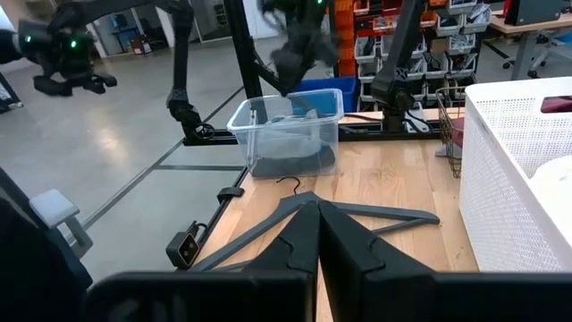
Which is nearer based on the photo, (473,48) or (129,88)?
(473,48)

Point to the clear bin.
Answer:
(264, 125)

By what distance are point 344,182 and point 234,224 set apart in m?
0.257

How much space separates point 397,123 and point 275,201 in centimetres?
38.2

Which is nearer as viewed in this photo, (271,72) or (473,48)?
(271,72)

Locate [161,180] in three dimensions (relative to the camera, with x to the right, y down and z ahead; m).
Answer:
(-1.102, 0.149, 2.537)

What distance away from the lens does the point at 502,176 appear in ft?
0.996

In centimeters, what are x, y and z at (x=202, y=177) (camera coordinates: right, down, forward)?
(-71.9, 12.2, 247.1)

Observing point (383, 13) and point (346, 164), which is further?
point (383, 13)

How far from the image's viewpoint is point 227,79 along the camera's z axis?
468.8 centimetres

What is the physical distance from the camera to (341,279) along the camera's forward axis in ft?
0.238

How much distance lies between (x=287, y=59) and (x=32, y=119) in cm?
594.1

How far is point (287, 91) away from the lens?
0.617m

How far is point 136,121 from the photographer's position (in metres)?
3.931

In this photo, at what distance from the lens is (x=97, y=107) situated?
186.93 inches

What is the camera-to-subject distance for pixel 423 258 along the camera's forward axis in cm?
45.0

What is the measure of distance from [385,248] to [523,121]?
1.661 ft

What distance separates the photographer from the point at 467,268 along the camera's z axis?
0.423 m
